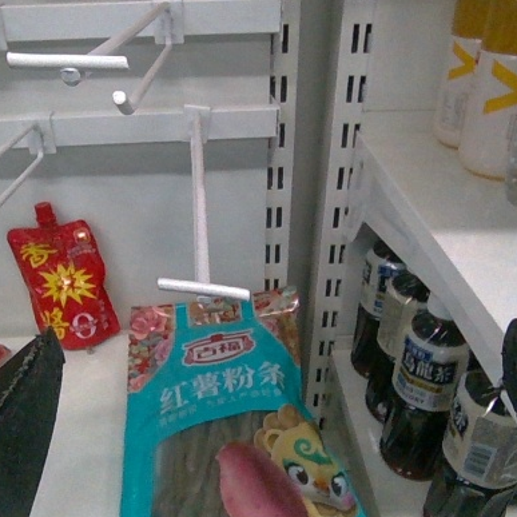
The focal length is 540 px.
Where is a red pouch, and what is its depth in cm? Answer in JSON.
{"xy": [62, 290], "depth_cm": 59.8}
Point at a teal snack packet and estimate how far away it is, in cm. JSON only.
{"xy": [227, 436], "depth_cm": 46.1}
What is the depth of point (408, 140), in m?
0.53
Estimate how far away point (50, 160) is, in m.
0.54
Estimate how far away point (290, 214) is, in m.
0.62
